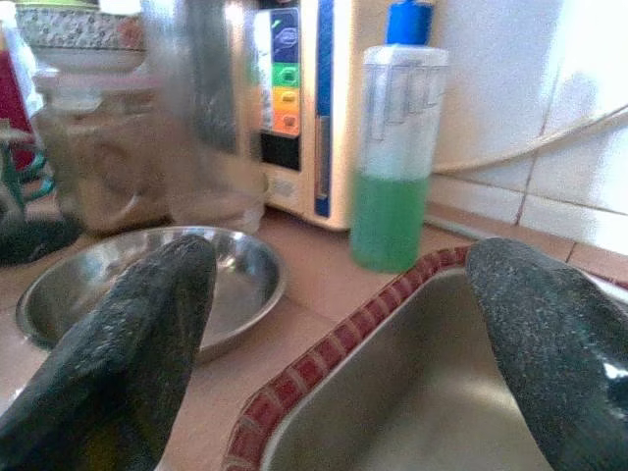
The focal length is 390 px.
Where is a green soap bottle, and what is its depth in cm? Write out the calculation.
Position in the image: (392, 167)
Edge pixels: (361, 132), (436, 138)
Apparent span = √((436 − 361)² + (138 − 132)²) = 75 px
True span ≈ 5.4 cm
Distance from the camera = focal length × true span ÷ apparent span = 390 × 5.4 ÷ 75 = 28.1 cm
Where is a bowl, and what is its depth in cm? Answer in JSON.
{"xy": [236, 285], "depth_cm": 29.6}
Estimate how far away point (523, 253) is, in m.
0.08
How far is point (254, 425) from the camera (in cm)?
18.9
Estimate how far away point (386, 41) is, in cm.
27.6
